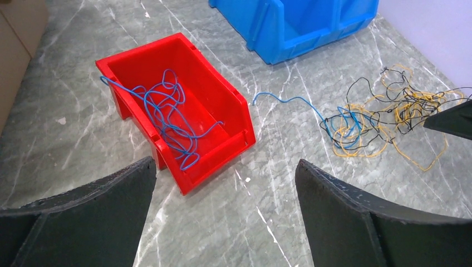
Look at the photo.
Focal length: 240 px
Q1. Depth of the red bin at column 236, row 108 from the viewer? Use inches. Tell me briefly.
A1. Estimated at 12.1 in.

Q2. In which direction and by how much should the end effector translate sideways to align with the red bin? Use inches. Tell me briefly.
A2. 0.2 in right, approximately.

